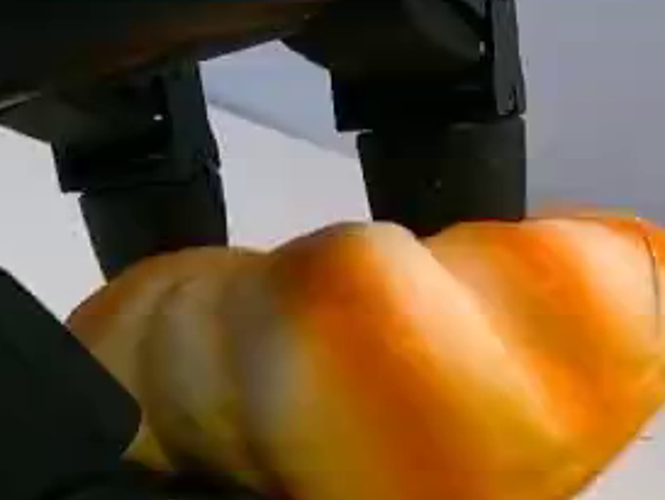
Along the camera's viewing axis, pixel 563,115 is 17.1 inches out.
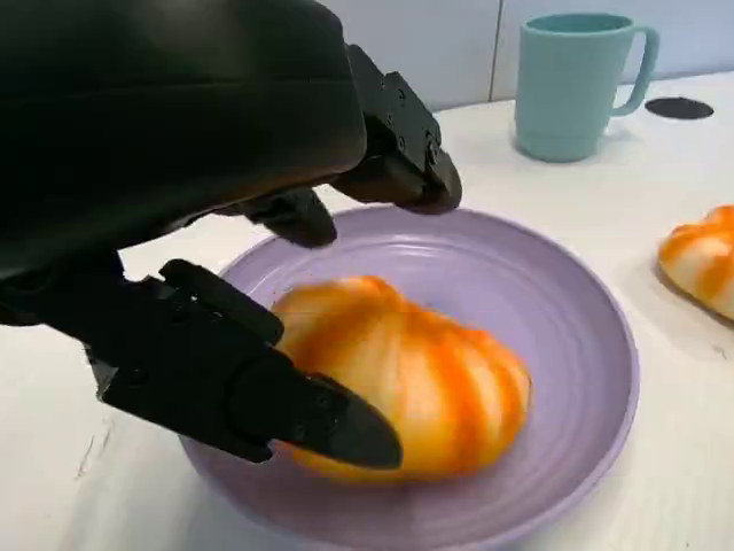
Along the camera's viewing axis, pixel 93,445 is 7.5 inches out.
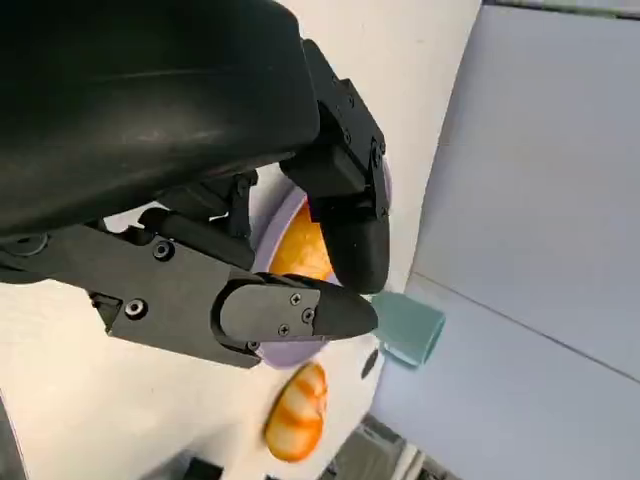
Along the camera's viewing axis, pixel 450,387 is 27.3 inches out.
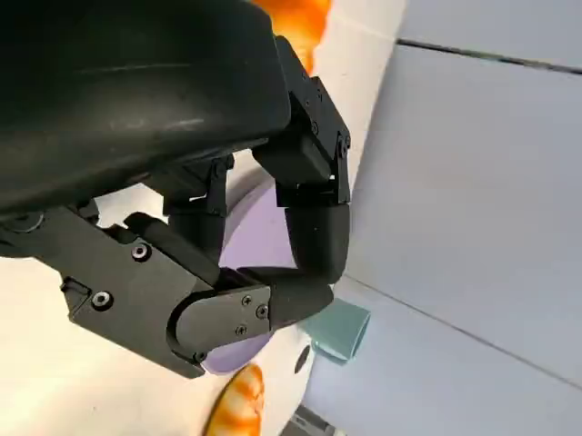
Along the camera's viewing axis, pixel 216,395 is 15.4 inches out.
